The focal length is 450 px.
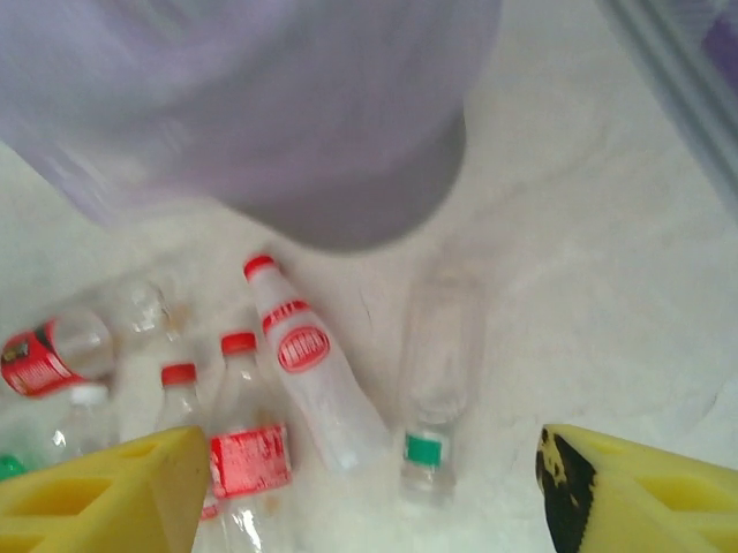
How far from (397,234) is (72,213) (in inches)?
15.36

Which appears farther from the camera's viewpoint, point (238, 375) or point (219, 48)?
point (238, 375)

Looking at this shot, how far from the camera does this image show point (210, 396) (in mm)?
426

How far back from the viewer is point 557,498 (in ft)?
0.275

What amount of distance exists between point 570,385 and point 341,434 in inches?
7.00

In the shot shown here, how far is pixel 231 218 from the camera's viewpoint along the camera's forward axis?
18.11 inches

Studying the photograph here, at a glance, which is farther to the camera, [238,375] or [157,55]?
[238,375]

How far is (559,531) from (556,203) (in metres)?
0.336

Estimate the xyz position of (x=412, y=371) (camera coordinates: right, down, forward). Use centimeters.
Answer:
(4.1, 7.8, 38.0)

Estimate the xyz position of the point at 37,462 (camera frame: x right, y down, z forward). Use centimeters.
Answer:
(-33.8, 19.1, 46.5)

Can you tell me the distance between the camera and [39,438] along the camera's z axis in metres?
0.470

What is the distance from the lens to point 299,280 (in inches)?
16.74

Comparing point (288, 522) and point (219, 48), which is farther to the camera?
point (288, 522)

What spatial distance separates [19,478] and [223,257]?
39.7 centimetres

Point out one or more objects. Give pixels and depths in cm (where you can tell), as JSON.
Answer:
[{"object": "white red-capped bottle", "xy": [306, 363], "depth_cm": 35.1}, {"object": "green-capped clear bottle", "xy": [437, 381]}]

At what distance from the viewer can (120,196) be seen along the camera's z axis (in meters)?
0.147

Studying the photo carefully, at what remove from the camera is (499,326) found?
1.207 ft

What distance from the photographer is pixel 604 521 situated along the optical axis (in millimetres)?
68
